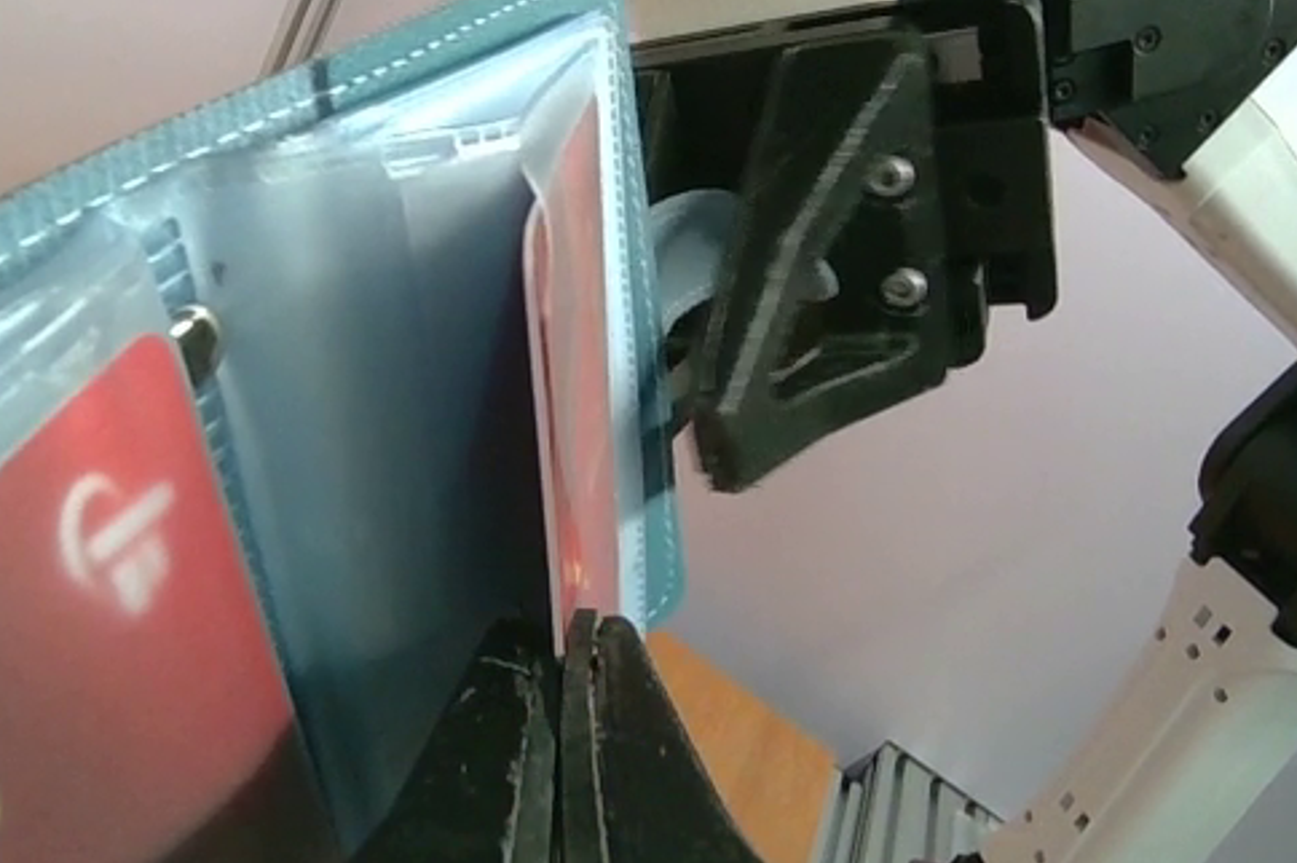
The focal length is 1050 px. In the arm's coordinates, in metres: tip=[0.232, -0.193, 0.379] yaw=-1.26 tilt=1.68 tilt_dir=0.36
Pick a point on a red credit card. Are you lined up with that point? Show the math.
Red credit card: pixel (57, 679)
Where the gripper would land, going straight down: (558, 674)
Gap right in the image: about -0.038 m
Gap up in the image: about -0.019 m
Image right, in the arm's axes = (cos(yaw), sin(yaw)) = (cos(-1.26), sin(-1.26)) = (0.306, -0.952)
Image up, in the arm's axes = (-sin(yaw), cos(yaw)) = (0.952, 0.306)
Move = gap right * image right + gap up * image up = -0.038 * (0.306, -0.952) + (-0.019) * (0.952, 0.306) = (-0.030, 0.030) m
New position = tip + move = (0.232, -0.193) + (-0.030, 0.030) = (0.202, -0.163) m
Length of the move = sqrt((-0.030)^2 + 0.030^2) = 0.042 m
Lined up (within 0.02 m)? 0.042 >= 0.02, so no
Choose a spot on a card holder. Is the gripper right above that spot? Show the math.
Card holder: pixel (4, 518)
Where the gripper would land, going straight down: (558, 674)
Gap right in the image: about -0.045 m
Gap up in the image: about -0.019 m, ignoring height (the point only appears above the landing spot because of the viewpoint)
Image right, in the arm's axes = (cos(yaw), sin(yaw)) = (cos(-1.26), sin(-1.26)) = (0.306, -0.952)
Image up, in the arm's axes = (-sin(yaw), cos(yaw)) = (0.952, 0.306)
Move = gap right * image right + gap up * image up = -0.045 * (0.306, -0.952) + (-0.019) * (0.952, 0.306) = (-0.032, 0.037) m
New position = tip + move = (0.232, -0.193) + (-0.032, 0.037) = (0.200, -0.156) m
Length of the move = sqrt((-0.032)^2 + 0.037^2) = 0.049 m
Lined up (within 0.02 m)? 0.049 >= 0.02, so no
